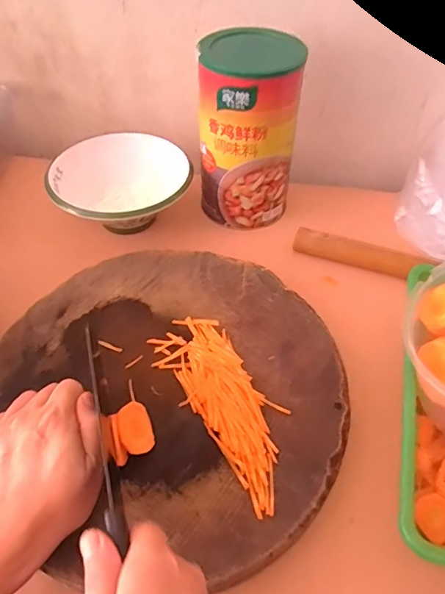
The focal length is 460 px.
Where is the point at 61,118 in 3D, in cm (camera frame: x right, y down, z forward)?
(-25.8, -28.5, 73.6)

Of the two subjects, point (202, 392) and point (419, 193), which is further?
point (419, 193)

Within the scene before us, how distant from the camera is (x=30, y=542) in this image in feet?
1.050

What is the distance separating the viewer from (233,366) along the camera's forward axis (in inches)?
17.66

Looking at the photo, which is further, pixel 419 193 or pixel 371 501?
pixel 419 193

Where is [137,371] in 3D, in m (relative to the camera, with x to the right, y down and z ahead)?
(-0.085, 0.075, 0.460)

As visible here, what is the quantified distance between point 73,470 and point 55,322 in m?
0.197

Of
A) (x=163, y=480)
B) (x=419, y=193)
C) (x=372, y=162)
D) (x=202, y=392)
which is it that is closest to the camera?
(x=163, y=480)

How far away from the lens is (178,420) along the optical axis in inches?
16.84

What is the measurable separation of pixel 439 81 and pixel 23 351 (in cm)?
63.8

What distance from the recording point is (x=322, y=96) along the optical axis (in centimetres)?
67.4

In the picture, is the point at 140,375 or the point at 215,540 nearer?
the point at 215,540

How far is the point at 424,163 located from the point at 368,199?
9.8cm

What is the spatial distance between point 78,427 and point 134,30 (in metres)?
0.539

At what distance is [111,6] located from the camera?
0.614m

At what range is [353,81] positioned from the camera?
655mm

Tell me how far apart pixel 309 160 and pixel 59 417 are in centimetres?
57.5

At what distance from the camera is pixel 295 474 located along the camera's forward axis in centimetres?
39.8

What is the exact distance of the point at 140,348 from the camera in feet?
1.563

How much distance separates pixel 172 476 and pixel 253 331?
172mm

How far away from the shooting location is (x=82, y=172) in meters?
0.643

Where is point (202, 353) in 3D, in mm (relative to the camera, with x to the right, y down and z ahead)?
(-20, 57, 464)

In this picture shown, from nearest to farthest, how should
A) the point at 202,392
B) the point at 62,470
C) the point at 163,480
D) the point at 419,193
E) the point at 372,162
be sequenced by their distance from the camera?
1. the point at 62,470
2. the point at 163,480
3. the point at 202,392
4. the point at 419,193
5. the point at 372,162
